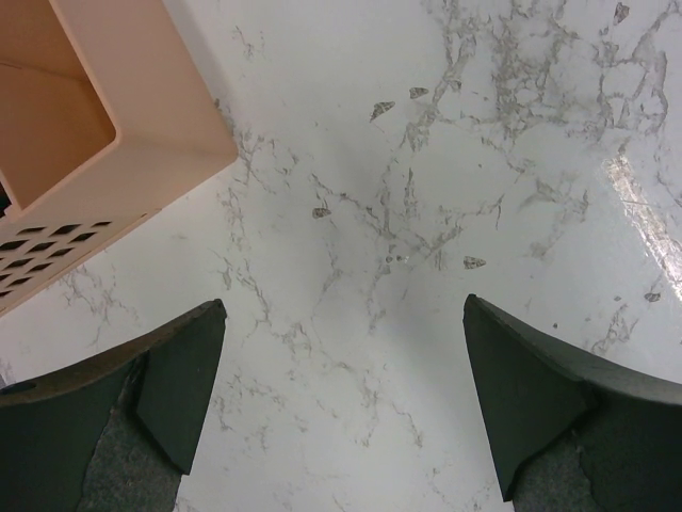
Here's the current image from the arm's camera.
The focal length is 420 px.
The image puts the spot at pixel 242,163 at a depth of 239 mm.
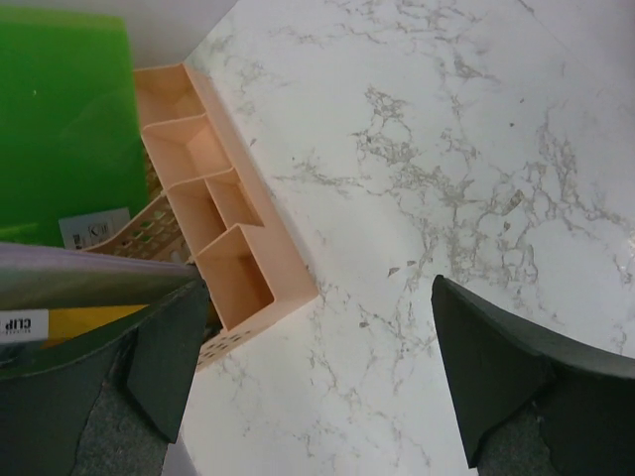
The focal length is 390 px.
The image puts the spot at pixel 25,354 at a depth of 240 mm.
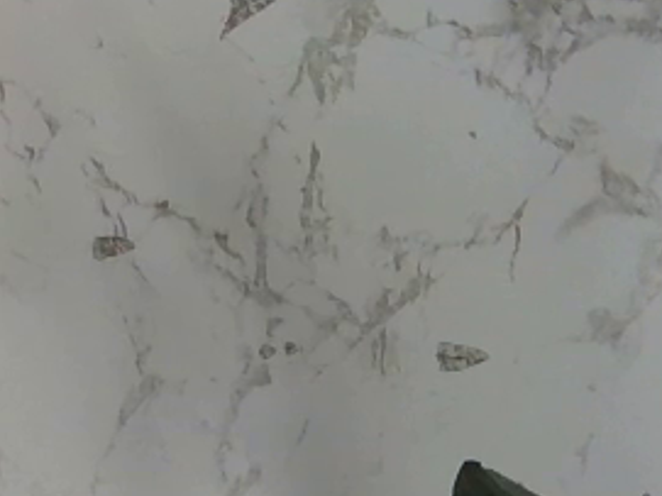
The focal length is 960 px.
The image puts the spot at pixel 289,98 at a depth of 224 mm.
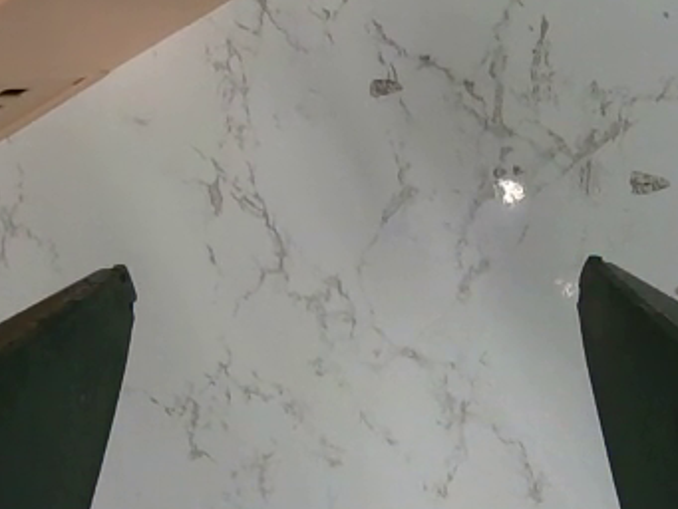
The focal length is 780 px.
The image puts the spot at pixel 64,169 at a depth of 296 mm.
